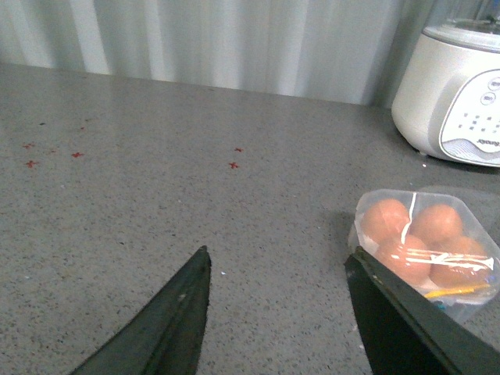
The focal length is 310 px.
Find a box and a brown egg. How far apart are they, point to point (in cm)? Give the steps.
Box: at (410, 228), depth: about 27.0 cm
Brown egg: at (384, 220), depth: about 26.9 cm
Offset in the image plane: about 2.4 cm
Depth offset = 27.0 - 26.9 = 0.1 cm
Straight-line distance = sqrt(offset in the image plane^2 + depth offset^2) = sqrt(2.4^2 + 0.1^2) = 2.4 cm
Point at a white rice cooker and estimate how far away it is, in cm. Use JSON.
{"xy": [447, 101], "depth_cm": 42.8}
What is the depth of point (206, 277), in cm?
9.3
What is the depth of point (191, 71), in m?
0.694
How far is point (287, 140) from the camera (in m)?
0.509
